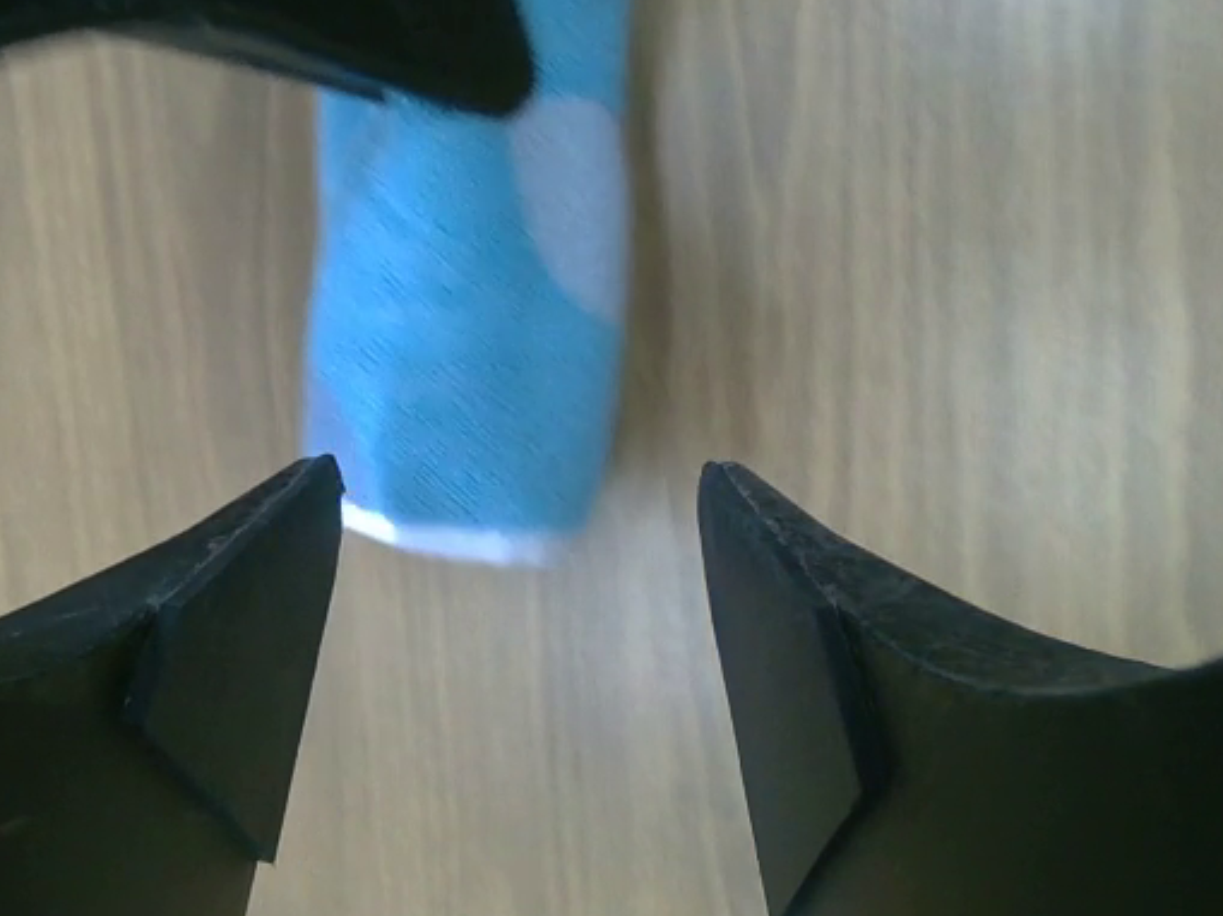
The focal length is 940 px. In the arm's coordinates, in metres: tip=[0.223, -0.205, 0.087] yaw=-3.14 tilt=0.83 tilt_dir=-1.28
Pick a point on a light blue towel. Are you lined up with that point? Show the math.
Light blue towel: at (464, 335)
Spot straight below the gripper: (569, 446)
Gap right in the image ≈ -0.015 m
Gap up in the image ≈ 0.021 m
Image right, in the arm's axes = (cos(yaw), sin(yaw)) = (cos(-3.14), sin(-3.14)) = (-1.000, -0.002)
Image up, in the arm's axes = (-sin(yaw), cos(yaw)) = (0.002, -1.000)
Move = gap right · image right + gap up · image up = -0.015 · (-1.000, -0.002) + 0.021 · (0.002, -1.000) = (0.015, -0.021) m
Goal = tip + move = (0.223, -0.205) + (0.015, -0.021) = (0.238, -0.226) m
Distance to move = √(0.015² + (-0.021)²) = 0.026 m
Lined up (within 0.02 m)? 0.026 ≥ 0.02, so no
